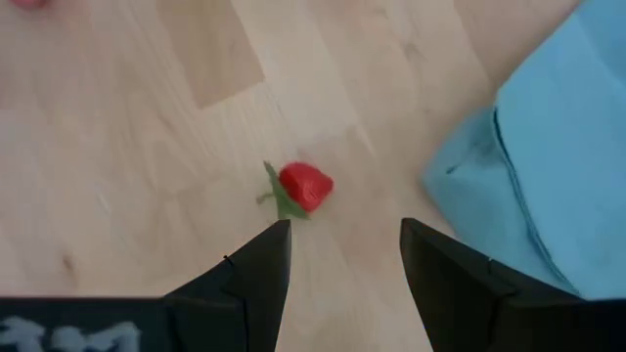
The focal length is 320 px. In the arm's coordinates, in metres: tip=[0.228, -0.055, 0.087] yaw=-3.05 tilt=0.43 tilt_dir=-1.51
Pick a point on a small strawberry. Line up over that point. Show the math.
Small strawberry: pixel (303, 186)
Where the gripper would land: (327, 216)
Offset right in the picture: about -0.015 m
Offset up in the picture: about 0.018 m
Picture right, in the arm's axes = (cos(yaw), sin(yaw)) = (cos(-3.05), sin(-3.05)) = (-0.996, -0.091)
Picture up, in the arm's axes = (-sin(yaw), cos(yaw)) = (0.091, -0.996)
Move = offset right * picture right + offset up * picture up = -0.015 * (-0.996, -0.091) + 0.018 * (0.091, -0.996) = (0.017, -0.017) m
New position = tip + move = (0.228, -0.055) + (0.017, -0.017) = (0.245, -0.072) m
Length of the move = sqrt(0.017^2 + (-0.017)^2) = 0.024 m
Lined up to begin with (within 0.02 m)? 0.024 >= 0.02, so no
